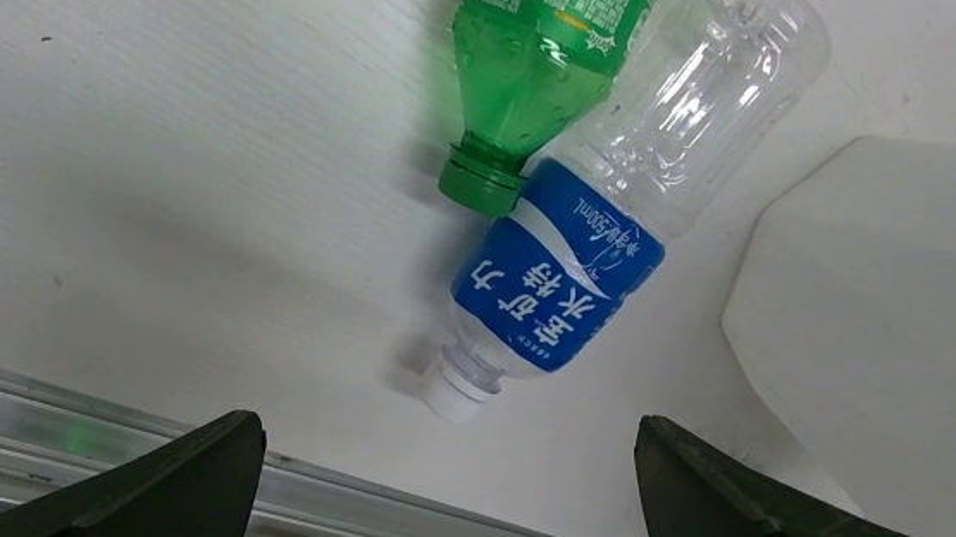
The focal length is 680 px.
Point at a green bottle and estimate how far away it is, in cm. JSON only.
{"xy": [557, 2], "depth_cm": 21.1}
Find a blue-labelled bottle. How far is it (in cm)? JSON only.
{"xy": [736, 45], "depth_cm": 24.9}
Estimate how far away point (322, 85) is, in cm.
25.7
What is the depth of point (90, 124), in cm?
24.2
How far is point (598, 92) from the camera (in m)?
0.24
